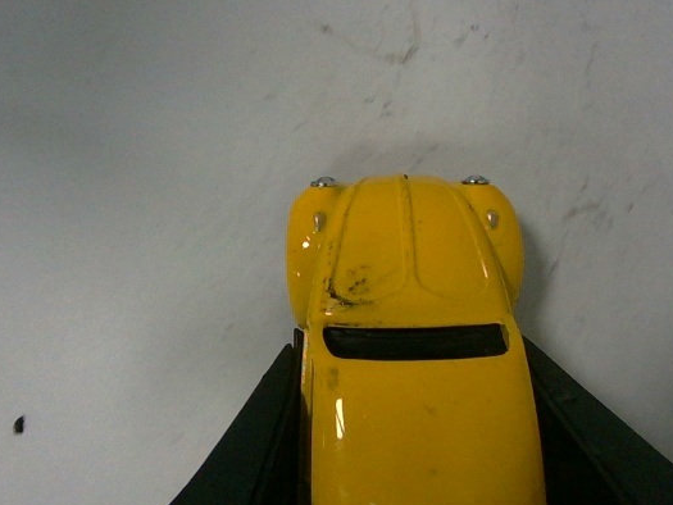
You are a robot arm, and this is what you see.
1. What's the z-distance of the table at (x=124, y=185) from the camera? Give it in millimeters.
About 128 mm.
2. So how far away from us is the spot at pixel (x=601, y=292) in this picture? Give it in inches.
About 4.6 in.
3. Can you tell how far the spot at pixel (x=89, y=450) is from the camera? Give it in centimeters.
About 11.2 cm.
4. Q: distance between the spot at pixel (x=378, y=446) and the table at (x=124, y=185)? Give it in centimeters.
About 9.2 cm.
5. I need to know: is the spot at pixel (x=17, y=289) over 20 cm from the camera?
No.
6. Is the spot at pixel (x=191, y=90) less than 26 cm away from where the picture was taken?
Yes.
